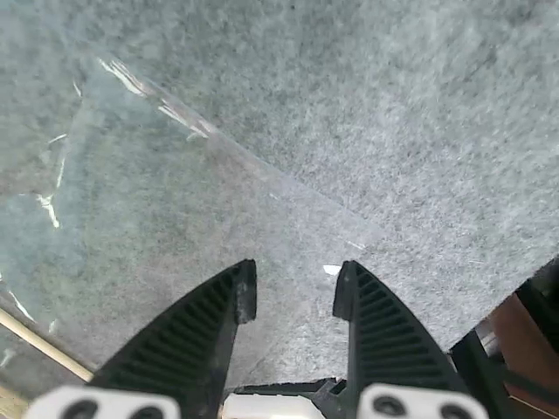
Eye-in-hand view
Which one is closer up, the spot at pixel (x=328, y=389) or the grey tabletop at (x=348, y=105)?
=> the grey tabletop at (x=348, y=105)
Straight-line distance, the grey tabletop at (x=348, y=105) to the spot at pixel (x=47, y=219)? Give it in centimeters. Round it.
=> 16 cm
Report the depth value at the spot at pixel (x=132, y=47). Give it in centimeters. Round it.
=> 16 cm
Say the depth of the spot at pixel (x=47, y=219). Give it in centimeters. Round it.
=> 20 cm
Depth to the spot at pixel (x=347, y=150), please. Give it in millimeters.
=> 179 mm
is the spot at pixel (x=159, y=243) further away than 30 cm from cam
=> no
